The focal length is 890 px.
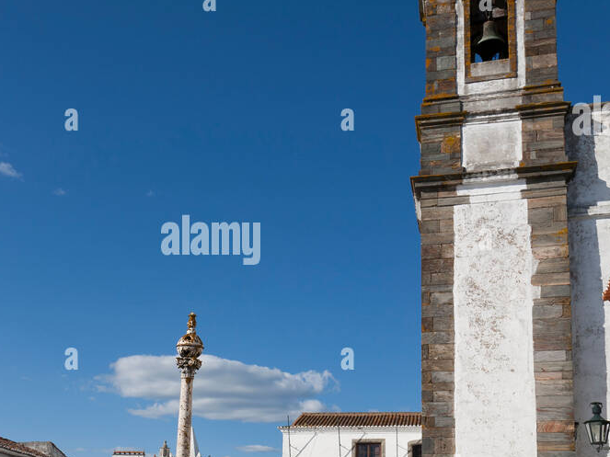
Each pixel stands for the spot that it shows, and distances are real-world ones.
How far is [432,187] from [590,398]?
3845mm

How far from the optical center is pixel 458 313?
13584 millimetres

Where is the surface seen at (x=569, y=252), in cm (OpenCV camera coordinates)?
(386, 37, 1364)

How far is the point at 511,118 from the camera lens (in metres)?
14.4

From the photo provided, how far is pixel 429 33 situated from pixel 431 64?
0.58 m

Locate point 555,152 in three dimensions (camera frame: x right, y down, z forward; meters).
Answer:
(3.73, -1.13, 14.00)

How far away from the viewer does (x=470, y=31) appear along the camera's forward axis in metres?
15.3

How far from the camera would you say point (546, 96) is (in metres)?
14.4

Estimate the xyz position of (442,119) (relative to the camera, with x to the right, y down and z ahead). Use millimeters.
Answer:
(2123, -1688, 14459)

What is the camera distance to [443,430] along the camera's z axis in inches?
514

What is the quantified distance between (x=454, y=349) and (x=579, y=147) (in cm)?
371

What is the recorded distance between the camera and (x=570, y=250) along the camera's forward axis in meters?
13.8

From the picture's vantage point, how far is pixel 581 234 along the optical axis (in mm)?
13849

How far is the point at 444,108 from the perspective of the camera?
14677mm

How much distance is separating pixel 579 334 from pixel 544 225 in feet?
5.46

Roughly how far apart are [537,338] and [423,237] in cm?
224

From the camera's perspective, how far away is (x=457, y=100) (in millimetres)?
14649

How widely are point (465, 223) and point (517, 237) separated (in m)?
0.79
